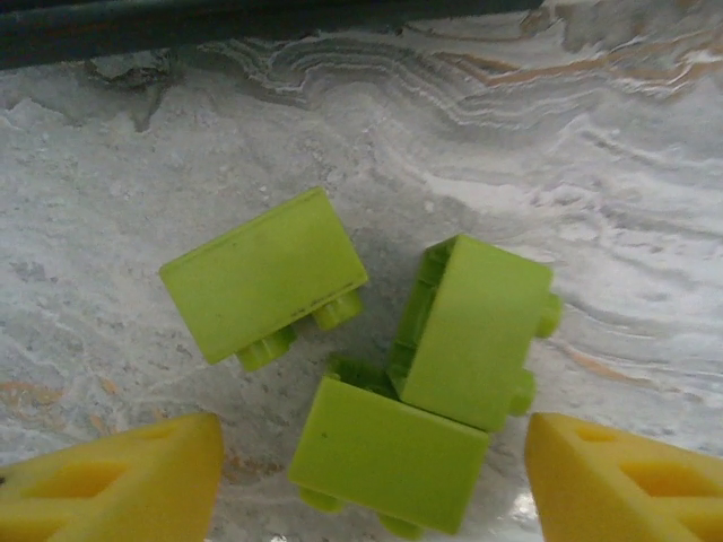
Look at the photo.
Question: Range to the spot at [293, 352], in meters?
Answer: 0.107 m.

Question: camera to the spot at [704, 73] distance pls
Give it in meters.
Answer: 0.116 m.

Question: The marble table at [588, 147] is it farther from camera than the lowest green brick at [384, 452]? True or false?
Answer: True.

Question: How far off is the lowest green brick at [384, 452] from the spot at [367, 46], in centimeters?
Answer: 9.5 cm.

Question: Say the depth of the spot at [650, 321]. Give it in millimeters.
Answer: 113 mm.

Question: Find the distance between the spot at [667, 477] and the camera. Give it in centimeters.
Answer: 6.9 cm.

